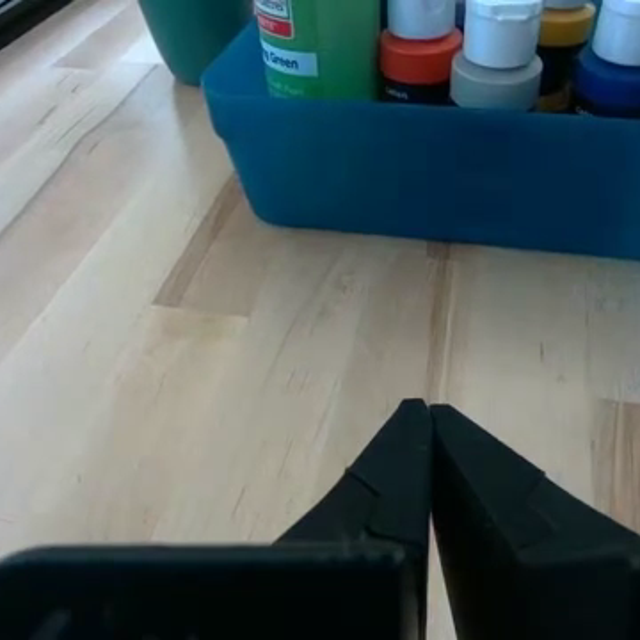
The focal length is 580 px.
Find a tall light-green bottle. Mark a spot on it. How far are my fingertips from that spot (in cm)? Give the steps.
Where the fingertips would meet: pixel (428, 425), depth ≈ 11.0 cm
Tall light-green bottle: pixel (317, 43), depth ≈ 21.2 cm
Forward = object depth - fingertip depth = 21.2 - 11.0 = 10.2 cm
Right of the fingertips ≈ -3.1 cm
Down from the fingertips ≈ -12.3 cm
Distance = √(forward² + right² + down²) = √(10.2² + (-3.1)² + (-12.3)²) = 16.3 cm
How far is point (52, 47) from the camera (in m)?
0.42
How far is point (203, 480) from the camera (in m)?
0.19
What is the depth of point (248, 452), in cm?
19.5
